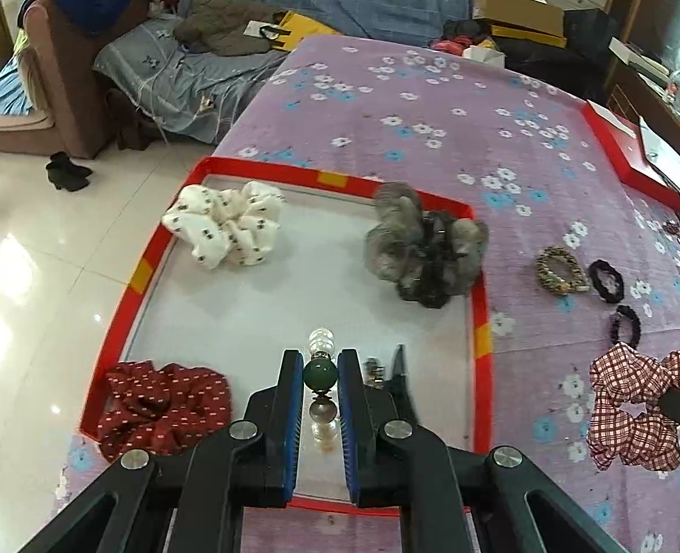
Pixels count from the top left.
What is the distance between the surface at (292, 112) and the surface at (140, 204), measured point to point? 120.9 cm
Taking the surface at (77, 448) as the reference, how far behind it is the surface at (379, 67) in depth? 34.8 cm
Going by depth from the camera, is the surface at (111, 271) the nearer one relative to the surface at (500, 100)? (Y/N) N
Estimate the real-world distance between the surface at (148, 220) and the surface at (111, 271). 26.5 cm
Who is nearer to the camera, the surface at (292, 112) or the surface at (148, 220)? the surface at (292, 112)
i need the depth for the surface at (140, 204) 132.6 cm
